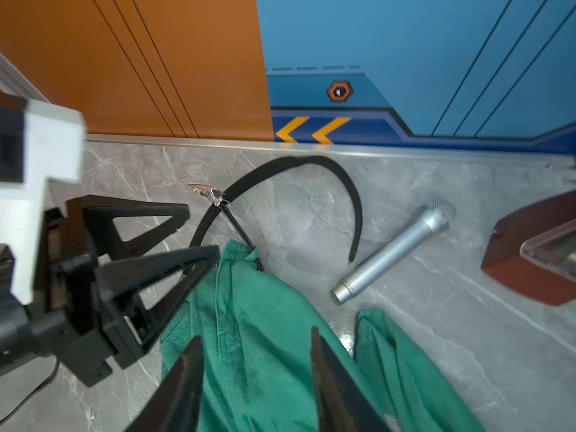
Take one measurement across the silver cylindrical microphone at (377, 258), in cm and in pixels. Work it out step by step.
Physical size ≈ 23.4 cm
Edges: (330, 294), (452, 204)
Size in pixels = √((452 − 330)² + (294 − 204)²) = 152 px
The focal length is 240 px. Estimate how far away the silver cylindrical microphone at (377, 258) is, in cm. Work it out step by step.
Depth = focal length × physical size / size in pixels = 240 × 23.4 / 152 = 36.9 cm
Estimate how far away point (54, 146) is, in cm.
10.7
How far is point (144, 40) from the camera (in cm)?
44.1
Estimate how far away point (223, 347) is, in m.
0.307
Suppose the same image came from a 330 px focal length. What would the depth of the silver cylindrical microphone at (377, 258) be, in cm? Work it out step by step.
Depth = focal length × physical size / size in pixels = 330 × 23.4 / 152 = 50.8 cm
